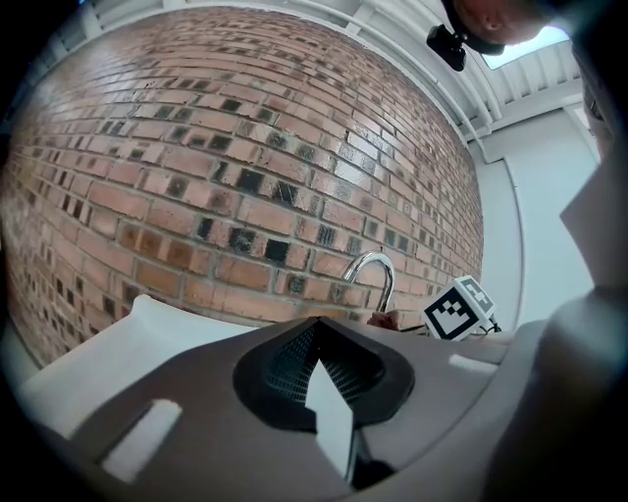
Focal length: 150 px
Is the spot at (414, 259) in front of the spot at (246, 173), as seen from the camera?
no
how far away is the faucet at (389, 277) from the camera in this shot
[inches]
Roughly 12.0 in.
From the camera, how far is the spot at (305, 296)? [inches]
Around 12.5 in.
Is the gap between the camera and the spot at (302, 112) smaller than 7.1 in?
no
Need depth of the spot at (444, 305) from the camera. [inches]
Looks like 5.6 in.
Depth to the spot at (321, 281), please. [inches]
Somewhere near 13.0 in.
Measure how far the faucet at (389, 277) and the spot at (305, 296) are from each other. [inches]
approx 7.5 in
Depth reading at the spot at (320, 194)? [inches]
Depth: 13.0 in.
